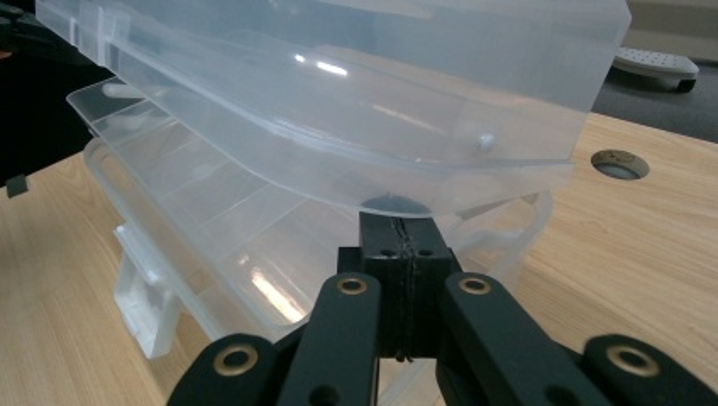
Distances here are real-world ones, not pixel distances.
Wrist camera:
Prompt: how far between pixel (34, 244) and pixel (566, 317)
Response: 49.4 centimetres.

Prompt: Looking at this photo, what's the depth of pixel (566, 317)?
Response: 25.5 centimetres.

Prompt: I'd like to know how much farther pixel (639, 161) is than pixel (93, 337) from where the camera is.
Response: 8.0 centimetres.

